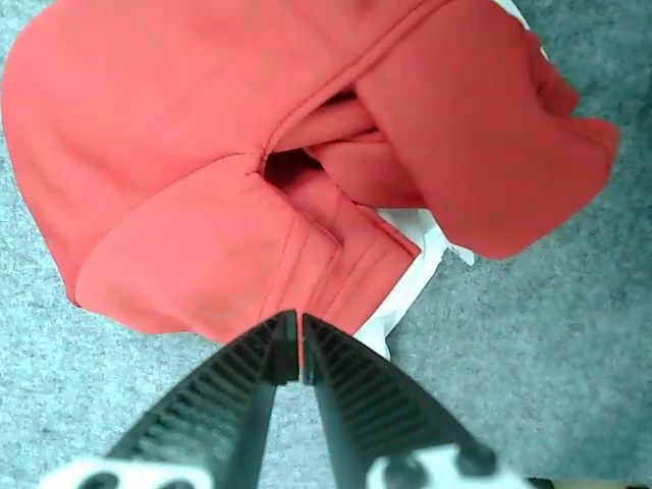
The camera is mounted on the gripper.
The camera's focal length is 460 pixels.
Measured from the camera, the surface at [599, 277] sits behind the surface at [104, 16] by 63 millimetres.
The direct distance between the surface at [104, 16] and the red shirt @ [203, 153] works out to 60 millimetres.
The real-world distance between the surface at [599, 277] and the surface at [580, 278] is approximately 9 millimetres.
The segment joining the surface at [469, 32] and the surface at [309, 393] has a length of 194 millimetres.
Looking through the camera, the red shirt @ [203, 153] is about 152 millimetres away.
